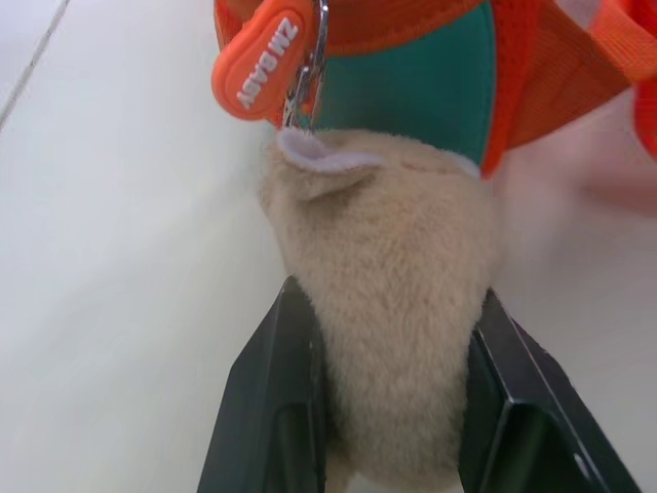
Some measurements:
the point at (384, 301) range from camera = 7 cm
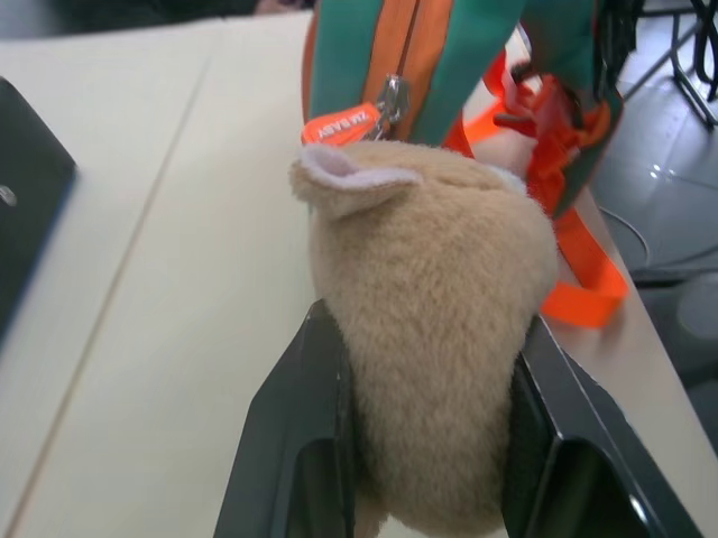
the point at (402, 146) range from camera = 9 cm
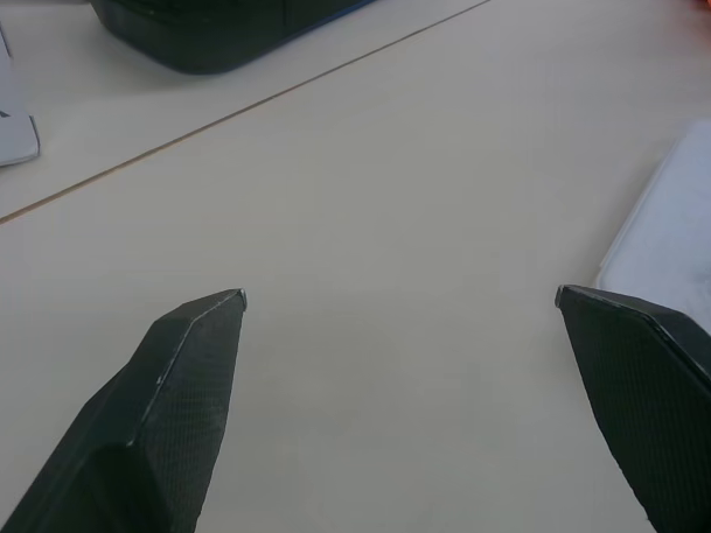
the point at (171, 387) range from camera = 6 cm
